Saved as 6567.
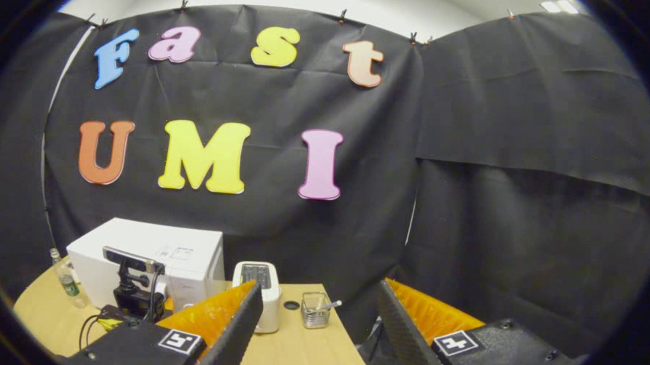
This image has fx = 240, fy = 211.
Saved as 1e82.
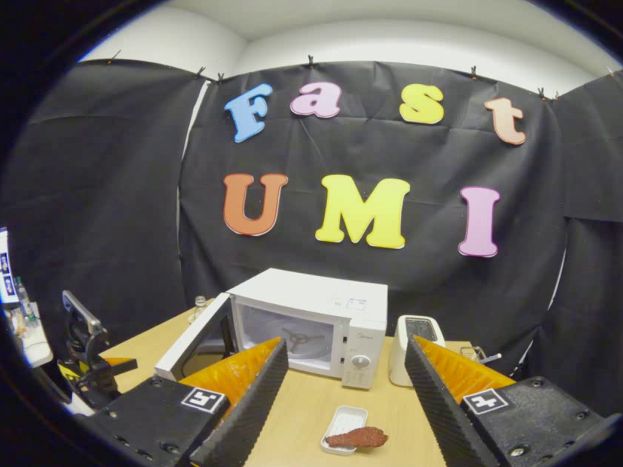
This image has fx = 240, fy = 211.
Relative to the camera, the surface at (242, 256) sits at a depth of 101.6 cm.
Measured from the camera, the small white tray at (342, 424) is 34.6 cm away.
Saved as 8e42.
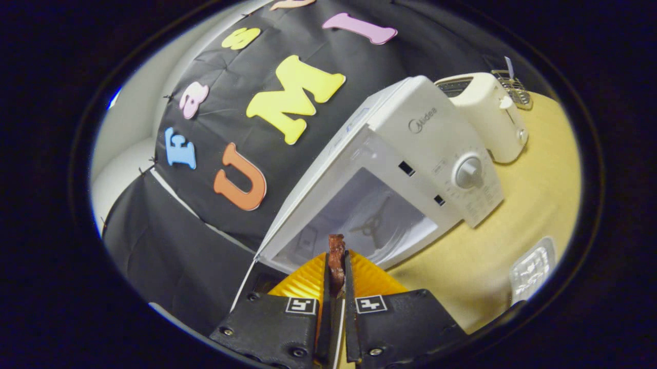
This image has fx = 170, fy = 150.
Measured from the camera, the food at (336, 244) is 13.9 cm away.
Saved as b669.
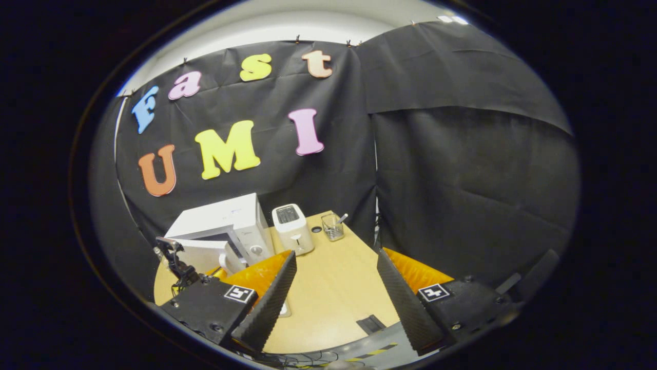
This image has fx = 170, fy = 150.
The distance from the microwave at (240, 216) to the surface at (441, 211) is 88.0 cm.
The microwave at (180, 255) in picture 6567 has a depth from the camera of 46.8 cm.
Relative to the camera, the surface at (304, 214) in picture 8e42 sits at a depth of 19.9 cm.
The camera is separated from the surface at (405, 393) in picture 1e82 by 44.3 cm.
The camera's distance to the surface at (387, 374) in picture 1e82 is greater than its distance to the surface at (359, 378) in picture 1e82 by 7.2 cm.
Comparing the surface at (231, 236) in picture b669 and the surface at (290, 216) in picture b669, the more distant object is the surface at (290, 216) in picture b669.
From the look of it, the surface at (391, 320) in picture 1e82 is 84.9 cm from the camera.
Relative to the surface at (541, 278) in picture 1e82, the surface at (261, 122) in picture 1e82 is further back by 36.3 cm.
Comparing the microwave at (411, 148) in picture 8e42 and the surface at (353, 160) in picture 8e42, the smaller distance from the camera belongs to the microwave at (411, 148) in picture 8e42.
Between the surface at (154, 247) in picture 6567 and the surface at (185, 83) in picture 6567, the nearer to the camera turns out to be the surface at (154, 247) in picture 6567.
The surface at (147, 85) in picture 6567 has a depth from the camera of 62.7 cm.
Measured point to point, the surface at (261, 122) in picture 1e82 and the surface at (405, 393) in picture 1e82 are 125.4 cm apart.
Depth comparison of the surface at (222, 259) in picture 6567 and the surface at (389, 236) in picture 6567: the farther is the surface at (389, 236) in picture 6567.
